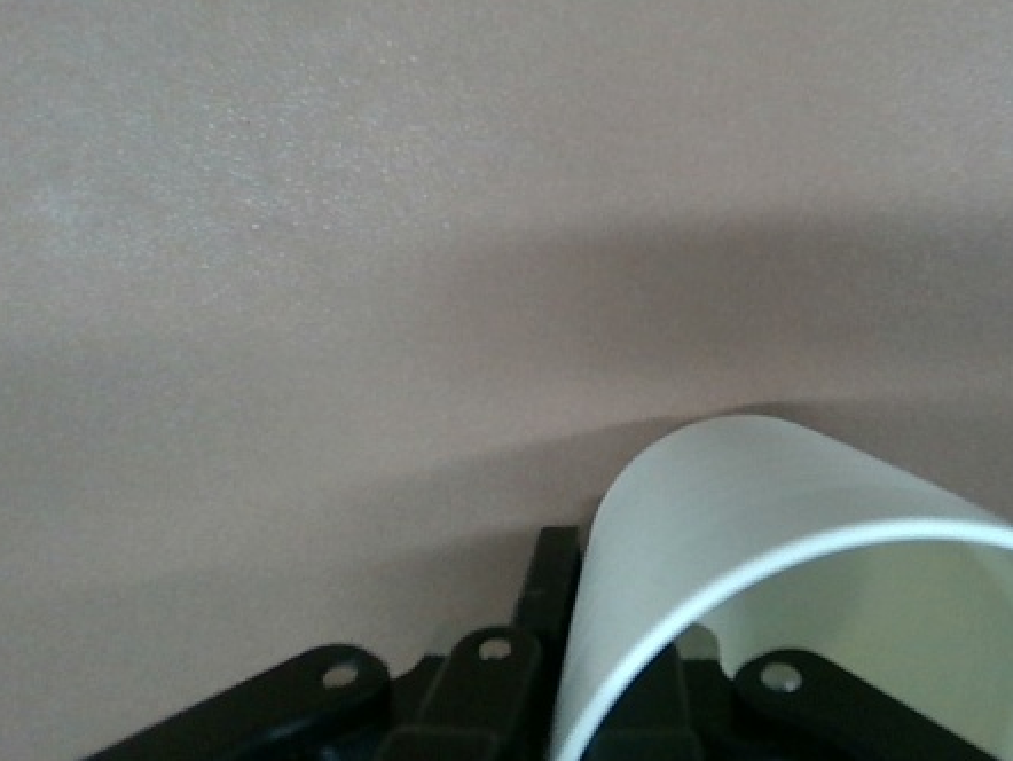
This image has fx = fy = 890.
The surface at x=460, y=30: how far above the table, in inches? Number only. 0.0
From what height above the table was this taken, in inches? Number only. 6.9
